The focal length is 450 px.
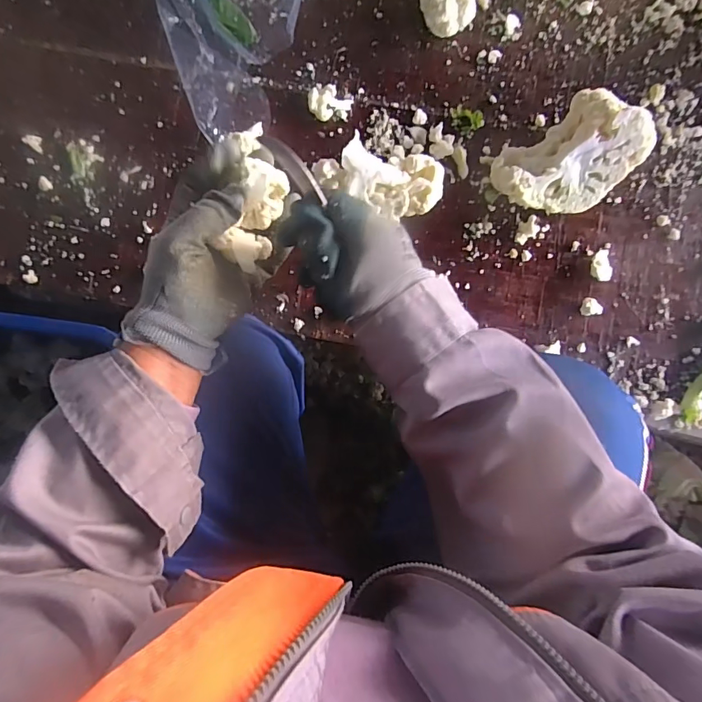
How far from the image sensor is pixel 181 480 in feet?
1.036

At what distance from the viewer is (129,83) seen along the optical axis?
48.8cm

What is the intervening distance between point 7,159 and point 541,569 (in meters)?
0.637

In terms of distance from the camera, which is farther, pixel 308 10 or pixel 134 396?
pixel 308 10

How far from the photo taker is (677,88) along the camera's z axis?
46.8 cm

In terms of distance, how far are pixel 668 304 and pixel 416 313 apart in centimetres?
32.9

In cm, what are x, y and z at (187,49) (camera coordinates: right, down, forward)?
(-16.7, -30.8, 45.6)

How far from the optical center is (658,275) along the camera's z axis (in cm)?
46.6

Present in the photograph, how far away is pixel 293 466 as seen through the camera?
0.425 m

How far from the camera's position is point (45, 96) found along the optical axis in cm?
49.3

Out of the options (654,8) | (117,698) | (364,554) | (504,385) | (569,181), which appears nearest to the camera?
(117,698)

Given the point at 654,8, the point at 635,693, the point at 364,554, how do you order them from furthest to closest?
the point at 364,554 → the point at 654,8 → the point at 635,693

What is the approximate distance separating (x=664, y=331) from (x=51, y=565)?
0.559m

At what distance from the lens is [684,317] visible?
0.462 meters

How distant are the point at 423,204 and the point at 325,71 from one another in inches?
7.58

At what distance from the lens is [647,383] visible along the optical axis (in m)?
0.456

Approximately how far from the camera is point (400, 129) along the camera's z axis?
473 millimetres

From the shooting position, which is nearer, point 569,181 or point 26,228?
point 569,181

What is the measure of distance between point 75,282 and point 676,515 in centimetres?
91.6

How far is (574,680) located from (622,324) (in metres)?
0.375

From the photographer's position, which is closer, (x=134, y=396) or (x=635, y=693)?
(x=635, y=693)

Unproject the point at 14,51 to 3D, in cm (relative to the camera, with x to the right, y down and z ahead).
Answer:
(-37.3, -33.2, 49.3)

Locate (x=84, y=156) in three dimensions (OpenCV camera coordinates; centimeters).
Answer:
(-29.0, -21.2, 48.5)
